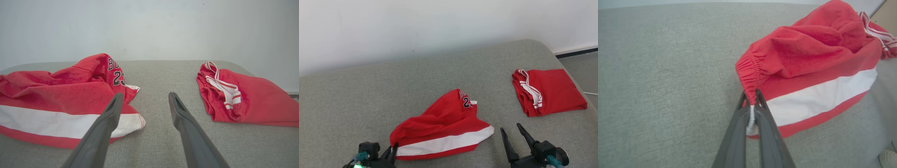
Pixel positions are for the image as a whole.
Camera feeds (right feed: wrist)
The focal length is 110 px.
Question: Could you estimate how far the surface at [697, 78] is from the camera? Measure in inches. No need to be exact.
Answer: 6 inches

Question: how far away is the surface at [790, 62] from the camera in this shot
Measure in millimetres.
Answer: 129 millimetres

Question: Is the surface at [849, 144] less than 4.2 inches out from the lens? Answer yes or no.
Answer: No

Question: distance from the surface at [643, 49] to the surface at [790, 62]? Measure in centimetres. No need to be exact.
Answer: 22 centimetres

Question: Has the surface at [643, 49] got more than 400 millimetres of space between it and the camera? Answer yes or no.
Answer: No

